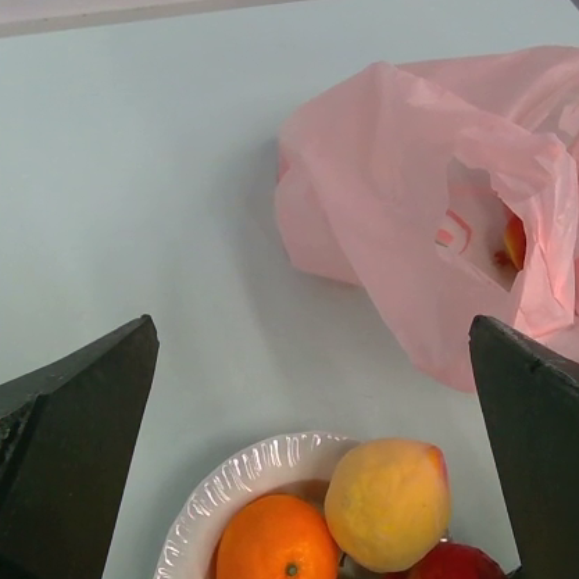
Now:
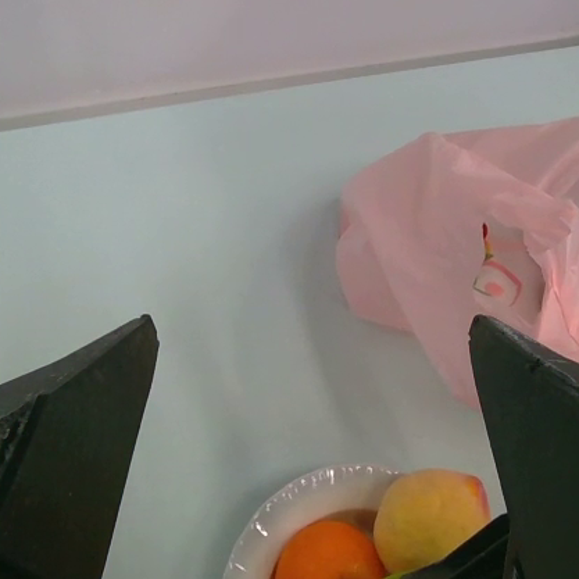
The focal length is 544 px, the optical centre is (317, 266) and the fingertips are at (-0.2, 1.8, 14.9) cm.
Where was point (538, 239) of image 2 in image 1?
[506, 181]
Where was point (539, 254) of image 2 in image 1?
[518, 202]
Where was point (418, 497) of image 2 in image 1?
[375, 471]
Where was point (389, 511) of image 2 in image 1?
[342, 485]
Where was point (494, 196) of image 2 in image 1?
[459, 132]
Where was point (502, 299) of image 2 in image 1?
[452, 247]
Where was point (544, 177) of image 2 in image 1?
[512, 111]
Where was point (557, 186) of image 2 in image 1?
[526, 121]
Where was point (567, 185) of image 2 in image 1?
[537, 120]
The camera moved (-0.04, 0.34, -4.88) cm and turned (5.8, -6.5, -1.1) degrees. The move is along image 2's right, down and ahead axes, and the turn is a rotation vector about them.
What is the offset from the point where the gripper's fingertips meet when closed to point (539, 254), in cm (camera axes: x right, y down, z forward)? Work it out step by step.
Match in image 1: (518, 202)
Lens distortion: small
Corrected for the turn = (518, 202) rotated by (-5.8, 6.5, 1.1) degrees = (591, 260)
Parallax in x = 591 - 539 = 52 px
Pixels from centre = 591 - 317 = 274 px
Depth = (focal length * move right - pixels from centre * move ahead) / parallax = (544 * (-0.04) - 274 * (-4.88)) / 52 = (-21.76 - (-1337.12)) / 52 = 1315.36 / 52 = 25.3 cm
Right of the camera = (x - centre x) * depth / focal length = (539 - 317) * 25.3 / 544 = 10.3 cm
Down from the camera = (y - centre y) * depth / focal length = (254 - 266) * 25.3 / 544 = -0.6 cm
Offset = (right, down, depth) - fingertips = (10.3, -0.6, 25.3) - (-0.2, 1.8, 14.9) = (10.5, -2.4, 10.4) cm
Between the fingers? no
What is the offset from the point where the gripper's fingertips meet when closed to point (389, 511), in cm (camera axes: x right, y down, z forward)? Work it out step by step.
Match in image 1: (342, 485)
Lens distortion: small
Corrected for the turn = (342, 485) rotated by (-5.8, 6.5, 1.1) degrees = (402, 556)
Parallax in y = 556 - 511 = 45 px
Pixels from centre = 556 - 266 = 290 px
Depth = (focal length * move down - pixels from centre * move ahead) / parallax = (544 * 0.34 - 290 * (-4.88)) / 45 = (184.96 - (-1415.2)) / 45 = 1600.16 / 45 = 35.6 cm
Right of the camera = (x - centre x) * depth / focal length = (389 - 317) * 35.6 / 544 = 4.7 cm
Down from the camera = (y - centre y) * depth / focal length = (511 - 266) * 35.6 / 544 = 16.0 cm
Offset = (right, down, depth) - fingertips = (4.7, 16.0, 35.6) - (-0.2, 1.8, 14.9) = (4.9, 14.2, 20.7) cm
Between the fingers? no
